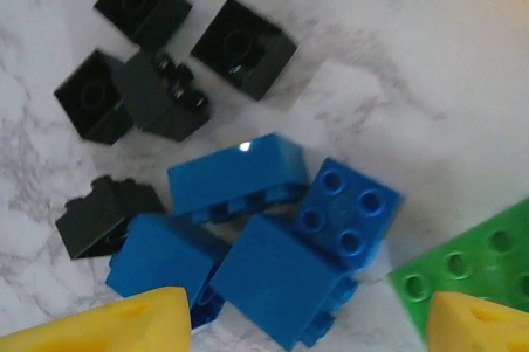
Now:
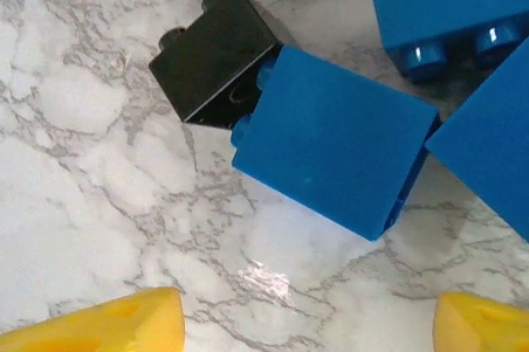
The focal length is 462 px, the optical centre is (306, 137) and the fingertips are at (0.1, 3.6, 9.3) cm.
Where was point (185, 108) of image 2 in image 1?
[75, 250]
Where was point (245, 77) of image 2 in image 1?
[115, 230]
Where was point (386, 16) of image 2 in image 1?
[177, 197]
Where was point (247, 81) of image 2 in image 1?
[117, 230]
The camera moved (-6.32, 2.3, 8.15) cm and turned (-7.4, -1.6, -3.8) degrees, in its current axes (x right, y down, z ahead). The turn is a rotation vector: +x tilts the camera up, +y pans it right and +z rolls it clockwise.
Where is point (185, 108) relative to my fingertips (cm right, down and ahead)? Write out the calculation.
In image 1: (75, 250)
Lens distortion: small
Without the rotation = (75, 250) rotated by (7.4, 1.6, 3.8) degrees = (91, 173)
Shift in x = 91 - 185 = -94 px
Pixels from centre = 91 - 306 = -215 px
Depth = (focal length * move right - pixels from centre * move ahead) / shift = (462 * (-6.32) - (-215) * 8.15) / (-94) = (-2919.84 - (-1752.25)) / (-94) = -1167.59 / (-94) = 12.4 cm
Right of the camera = (x - centre x) * depth / focal length = (185 - 306) * 12.4 / 462 = -3.2 cm
Down from the camera = (y - centre y) * depth / focal length = (108 - 137) * 12.4 / 462 = -0.8 cm
Offset = (right, down, depth) - fingertips = (-3.2, -0.8, 12.4) - (0.1, 3.6, 9.3) = (-3.3, -4.4, 3.1) cm
Between the fingers? no
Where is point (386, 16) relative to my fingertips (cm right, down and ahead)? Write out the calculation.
In image 1: (177, 197)
Lens distortion: small
Without the rotation = (177, 197) rotated by (7.4, 1.6, 3.8) degrees = (190, 129)
Shift in x = 190 - 386 = -196 px
Pixels from centre = 190 - 306 = -116 px
Depth = (focal length * move right - pixels from centre * move ahead) / shift = (462 * (-6.32) - (-116) * 8.15) / (-196) = (-2919.84 - (-945.4)) / (-196) = -1974.44 / (-196) = 10.1 cm
Right of the camera = (x - centre x) * depth / focal length = (386 - 306) * 10.1 / 462 = 1.7 cm
Down from the camera = (y - centre y) * depth / focal length = (16 - 137) * 10.1 / 462 = -2.6 cm
Offset = (right, down, depth) - fingertips = (1.7, -2.6, 10.1) - (0.1, 3.6, 9.3) = (1.6, -6.2, 0.8) cm
Between the fingers? no
